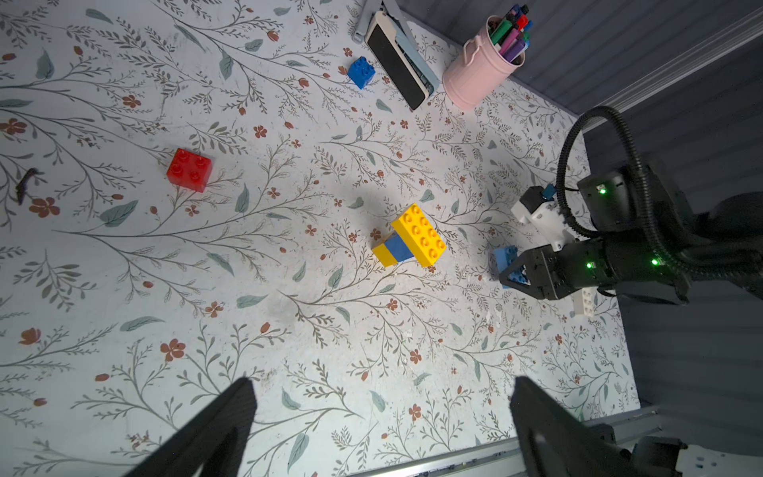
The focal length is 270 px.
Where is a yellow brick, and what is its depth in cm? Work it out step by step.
Position in the image: (417, 232)
Opposite edges: (402, 213), (437, 259)
Apparent size = √((437 - 402)² + (259 - 213)²) = 58 px
Physical size ≈ 6.3 cm
Depth = focal length × physical size / apparent size = 270 × 6.3 / 58 = 29.3 cm
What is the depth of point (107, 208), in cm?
26.0
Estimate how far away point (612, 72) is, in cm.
67.9
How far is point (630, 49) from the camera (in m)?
0.623
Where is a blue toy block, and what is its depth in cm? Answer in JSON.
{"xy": [361, 72], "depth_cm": 42.1}
